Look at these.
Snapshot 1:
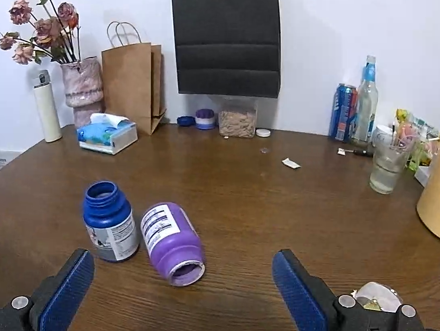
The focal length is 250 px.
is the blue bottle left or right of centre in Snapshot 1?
left

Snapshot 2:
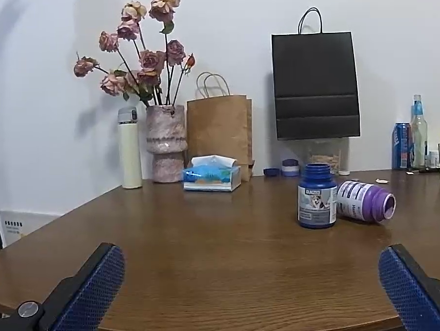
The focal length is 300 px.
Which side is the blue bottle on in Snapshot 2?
right

